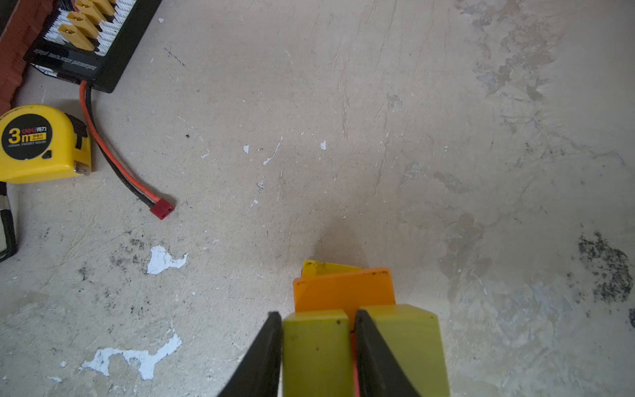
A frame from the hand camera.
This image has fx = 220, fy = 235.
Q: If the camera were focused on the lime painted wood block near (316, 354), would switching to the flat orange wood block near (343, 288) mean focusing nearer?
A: No
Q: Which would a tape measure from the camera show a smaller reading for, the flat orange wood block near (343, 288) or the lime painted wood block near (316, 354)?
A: The lime painted wood block
